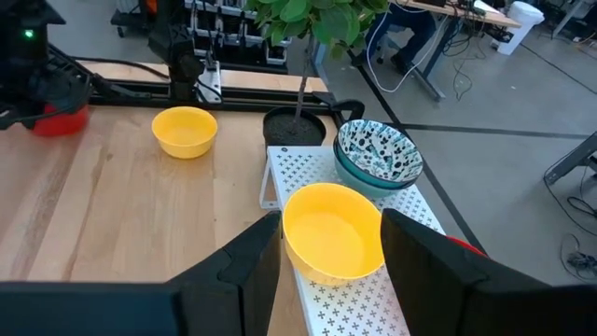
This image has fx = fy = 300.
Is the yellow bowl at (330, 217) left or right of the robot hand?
right
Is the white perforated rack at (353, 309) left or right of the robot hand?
right
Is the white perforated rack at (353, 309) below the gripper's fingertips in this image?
yes
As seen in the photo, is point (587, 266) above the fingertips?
no
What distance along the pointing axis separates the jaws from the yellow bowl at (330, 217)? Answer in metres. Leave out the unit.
0.237
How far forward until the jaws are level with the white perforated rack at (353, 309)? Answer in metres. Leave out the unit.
0.146
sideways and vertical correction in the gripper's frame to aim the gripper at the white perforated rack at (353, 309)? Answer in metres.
right 0.044, then down 0.189
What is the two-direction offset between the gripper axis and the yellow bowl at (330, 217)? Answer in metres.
right 0.027, then down 0.133
